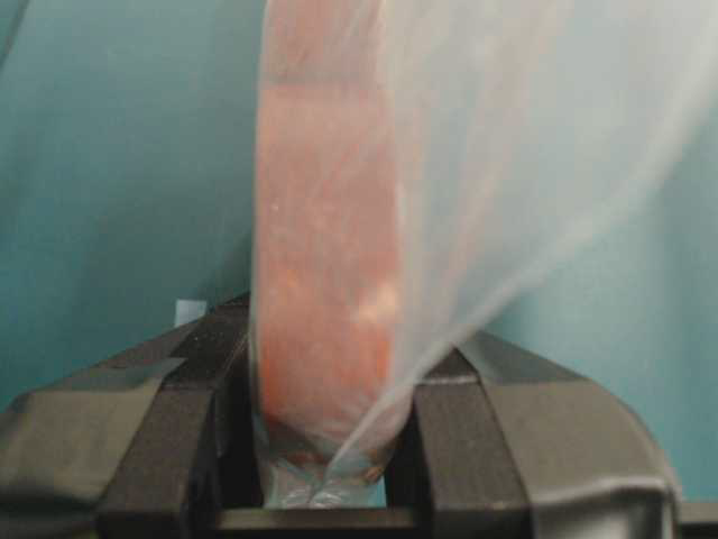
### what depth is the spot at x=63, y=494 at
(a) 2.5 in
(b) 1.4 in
a

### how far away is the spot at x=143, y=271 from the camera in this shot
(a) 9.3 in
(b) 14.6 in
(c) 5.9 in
c

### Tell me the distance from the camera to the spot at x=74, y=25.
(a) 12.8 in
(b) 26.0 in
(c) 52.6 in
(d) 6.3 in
d

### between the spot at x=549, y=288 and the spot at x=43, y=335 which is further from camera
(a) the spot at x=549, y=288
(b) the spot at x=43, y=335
a

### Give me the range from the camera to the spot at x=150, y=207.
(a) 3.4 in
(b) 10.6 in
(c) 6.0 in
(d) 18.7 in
c

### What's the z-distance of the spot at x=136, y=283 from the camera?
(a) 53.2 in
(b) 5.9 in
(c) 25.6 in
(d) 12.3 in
b

